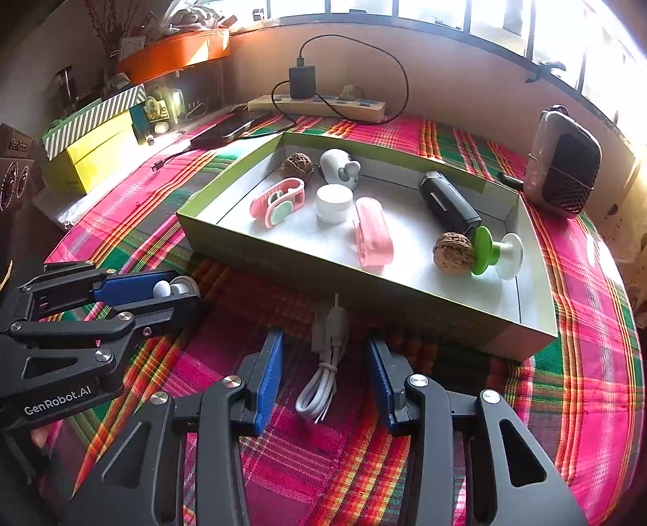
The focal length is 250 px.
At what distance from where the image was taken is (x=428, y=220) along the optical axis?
0.186m

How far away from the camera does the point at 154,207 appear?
0.690ft

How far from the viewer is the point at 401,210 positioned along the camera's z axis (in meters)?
0.194

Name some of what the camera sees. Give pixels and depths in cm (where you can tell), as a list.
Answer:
- coiled white cable (324, 376)
- green tray (283, 263): 12.9 cm

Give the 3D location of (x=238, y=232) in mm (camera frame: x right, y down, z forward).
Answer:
(-44, -20, 126)

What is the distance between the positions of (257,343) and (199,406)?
63 mm

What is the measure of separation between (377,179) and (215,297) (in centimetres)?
17.6

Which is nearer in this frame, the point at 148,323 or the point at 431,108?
the point at 148,323

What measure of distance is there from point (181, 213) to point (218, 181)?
44 mm

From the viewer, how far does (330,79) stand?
409mm

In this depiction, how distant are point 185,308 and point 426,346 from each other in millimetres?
131

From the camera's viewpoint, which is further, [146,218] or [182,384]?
[146,218]

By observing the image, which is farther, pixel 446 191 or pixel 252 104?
pixel 252 104

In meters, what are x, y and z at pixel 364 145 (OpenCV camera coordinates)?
(0.039, -0.113, 0.203)

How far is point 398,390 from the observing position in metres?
0.072

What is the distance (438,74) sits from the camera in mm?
324

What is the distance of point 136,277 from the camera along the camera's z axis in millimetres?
119

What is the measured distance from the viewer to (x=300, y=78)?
1.140 ft
